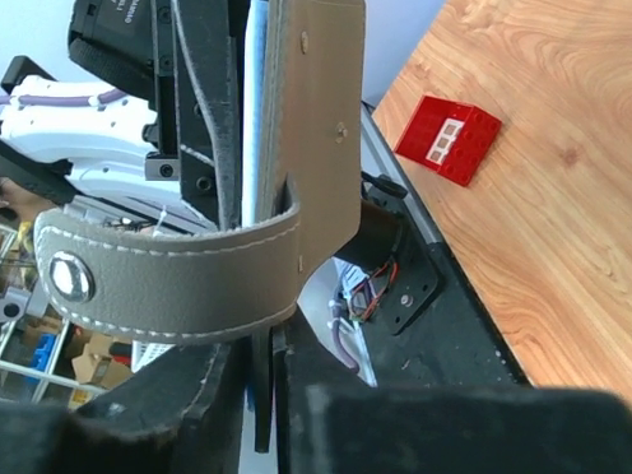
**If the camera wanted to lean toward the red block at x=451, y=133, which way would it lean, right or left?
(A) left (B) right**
B

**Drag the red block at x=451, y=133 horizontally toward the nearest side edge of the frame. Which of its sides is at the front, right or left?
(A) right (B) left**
A

